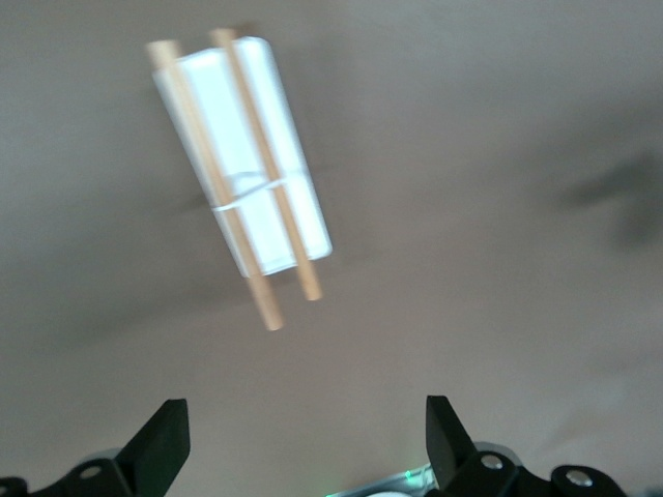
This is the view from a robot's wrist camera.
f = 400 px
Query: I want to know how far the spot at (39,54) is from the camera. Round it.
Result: That's 37 centimetres.
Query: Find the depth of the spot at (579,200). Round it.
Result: I'd say 51 centimetres.
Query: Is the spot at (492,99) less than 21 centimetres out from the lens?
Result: no
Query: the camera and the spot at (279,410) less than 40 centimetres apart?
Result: no
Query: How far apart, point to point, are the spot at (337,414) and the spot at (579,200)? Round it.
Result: The distance is about 44 centimetres.
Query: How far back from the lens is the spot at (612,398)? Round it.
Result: Depth: 66 centimetres.
